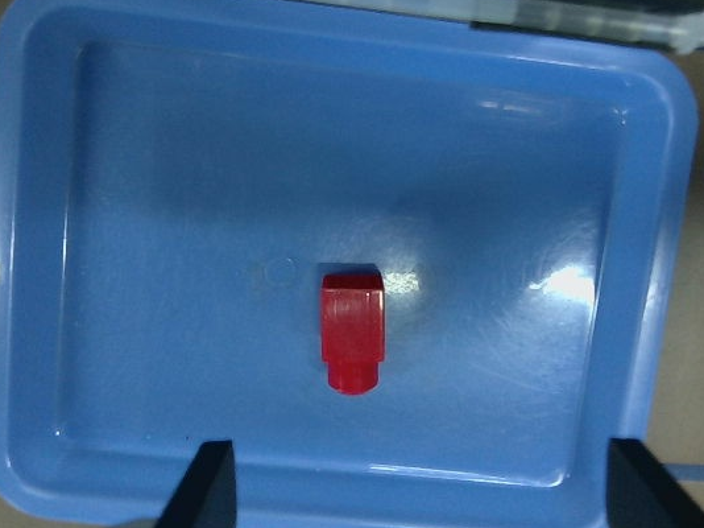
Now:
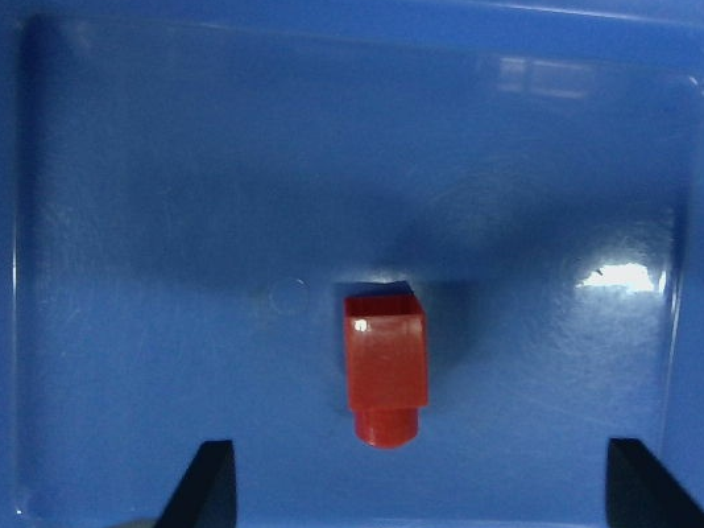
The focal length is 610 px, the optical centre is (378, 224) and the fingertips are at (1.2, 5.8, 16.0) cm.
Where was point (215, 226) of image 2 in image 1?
[224, 213]
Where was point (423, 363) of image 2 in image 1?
[382, 327]
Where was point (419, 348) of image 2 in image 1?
[379, 314]
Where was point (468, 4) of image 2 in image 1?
[438, 49]
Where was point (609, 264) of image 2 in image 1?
[542, 258]
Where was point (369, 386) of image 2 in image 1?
[339, 343]
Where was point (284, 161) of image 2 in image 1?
[282, 163]
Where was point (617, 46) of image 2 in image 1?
[556, 84]
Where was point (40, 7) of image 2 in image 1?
[94, 37]
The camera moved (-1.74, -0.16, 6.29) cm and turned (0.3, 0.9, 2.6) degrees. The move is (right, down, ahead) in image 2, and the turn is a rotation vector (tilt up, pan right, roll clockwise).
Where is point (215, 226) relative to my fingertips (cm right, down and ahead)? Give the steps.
In image 1: (224, 213)
Lens distortion: small
With the camera's turn undone = (224, 213) rotated by (-0.3, -0.9, -2.6) degrees = (214, 223)
Disparity in y = 223 - 226 = -3 px, too small to triangulate
Depth ~ 25.2 cm
Right of the camera = (x - centre x) * depth / focal length = (215 - 378) * 25.2 / 610 = -6.7 cm
Down from the camera = (y - centre y) * depth / focal length = (226 - 224) * 25.2 / 610 = 0.1 cm
Offset = (right, down, depth) - fingertips = (-6.7, 0.1, 25.2) - (1.2, 5.8, 16.0) = (-7.9, -5.7, 9.2) cm
Between the fingers? no
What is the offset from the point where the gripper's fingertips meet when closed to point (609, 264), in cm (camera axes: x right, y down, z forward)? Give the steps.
In image 1: (542, 258)
Lens distortion: small
With the camera's turn undone = (542, 258) rotated by (-0.3, -0.9, -2.6) degrees = (533, 254)
Disparity in x = 533 - 609 = -76 px
Pixels from centre = 533 - 378 = 155 px
Depth = (focal length * move right - pixels from centre * move ahead) / disparity = (610 * (-1.74) - 155 * 6.29) / (-76) = (-1061.4 - 974.95) / (-76) = -2036.35 / (-76) = 26.8 cm
Right of the camera = (x - centre x) * depth / focal length = (609 - 378) * 26.8 / 610 = 10.1 cm
Down from the camera = (y - centre y) * depth / focal length = (264 - 224) * 26.8 / 610 = 1.8 cm
Offset = (right, down, depth) - fingertips = (10.1, 1.8, 26.8) - (1.2, 5.8, 16.0) = (8.9, -4.0, 10.8) cm
Between the fingers? no
